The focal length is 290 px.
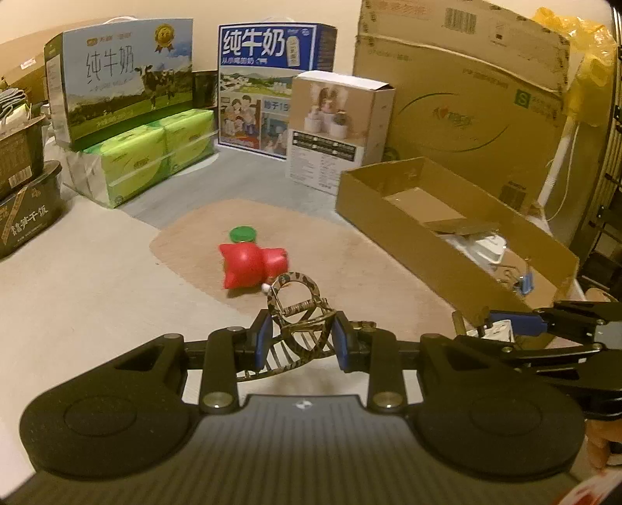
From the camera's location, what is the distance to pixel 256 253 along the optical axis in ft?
0.926

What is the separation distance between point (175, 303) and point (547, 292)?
503mm

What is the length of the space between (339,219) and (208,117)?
0.335m

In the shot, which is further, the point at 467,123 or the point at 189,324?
the point at 467,123

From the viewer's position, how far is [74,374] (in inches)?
7.12

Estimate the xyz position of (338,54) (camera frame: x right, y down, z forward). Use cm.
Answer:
(7.3, -39.9, 50.5)

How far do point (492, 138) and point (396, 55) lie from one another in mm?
225

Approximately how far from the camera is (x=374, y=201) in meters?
0.349

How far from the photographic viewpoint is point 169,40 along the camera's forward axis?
0.390m

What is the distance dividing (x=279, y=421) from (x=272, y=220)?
0.352 metres

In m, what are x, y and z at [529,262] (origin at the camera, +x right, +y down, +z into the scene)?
(0.370, 0.028, 0.366)

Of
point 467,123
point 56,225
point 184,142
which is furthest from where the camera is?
point 184,142

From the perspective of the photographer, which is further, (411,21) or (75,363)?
(411,21)

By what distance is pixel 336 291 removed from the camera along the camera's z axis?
0.991 ft

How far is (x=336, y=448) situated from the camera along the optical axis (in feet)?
0.149

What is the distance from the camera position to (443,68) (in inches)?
15.08

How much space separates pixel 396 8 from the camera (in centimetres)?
36.0

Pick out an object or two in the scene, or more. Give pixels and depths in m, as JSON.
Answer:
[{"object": "red toy", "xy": [251, 266], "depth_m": 0.275}, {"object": "green-capped jar", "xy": [242, 234], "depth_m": 0.314}, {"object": "cardboard box", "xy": [389, 210], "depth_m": 0.333}, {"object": "large carton", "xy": [467, 109], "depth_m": 0.404}]
